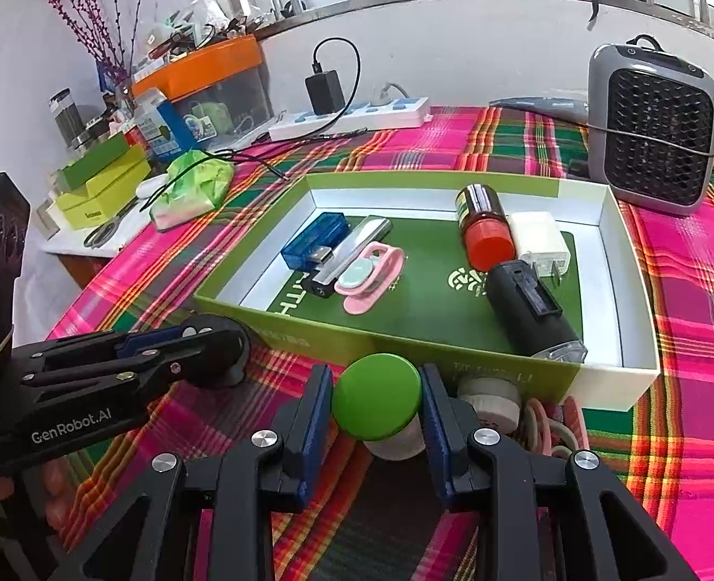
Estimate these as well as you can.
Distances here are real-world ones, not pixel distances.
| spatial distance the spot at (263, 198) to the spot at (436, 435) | 32 centimeters. |
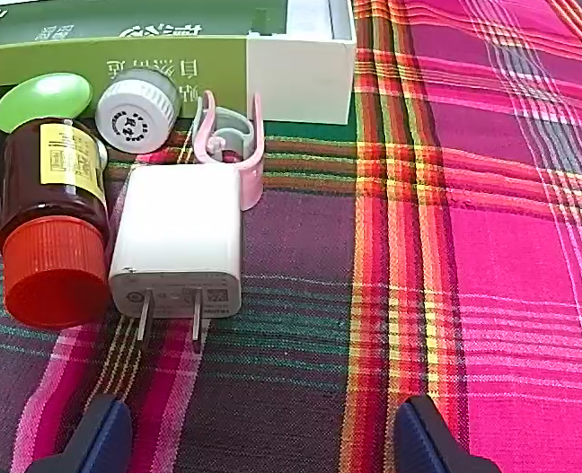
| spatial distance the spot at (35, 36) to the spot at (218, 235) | 19 centimeters. |
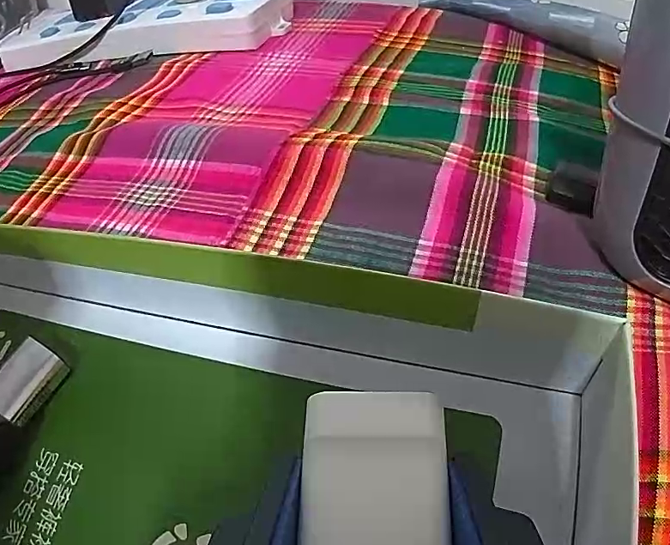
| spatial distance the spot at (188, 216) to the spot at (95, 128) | 11 centimeters. |
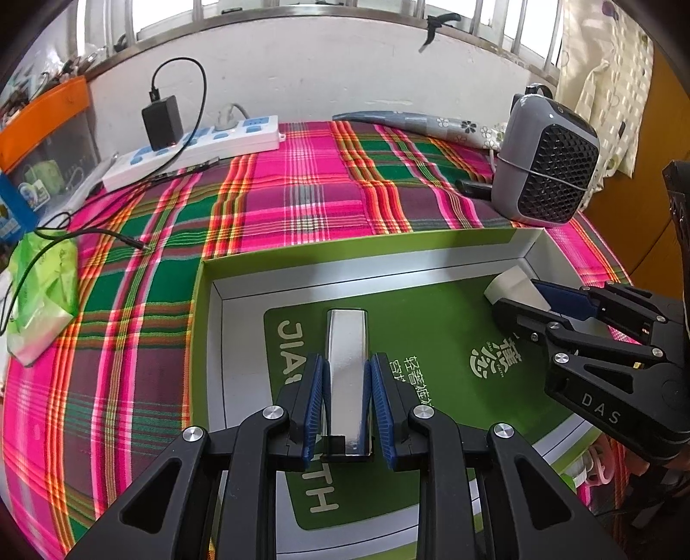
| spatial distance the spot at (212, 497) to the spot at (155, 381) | 9 centimeters. |
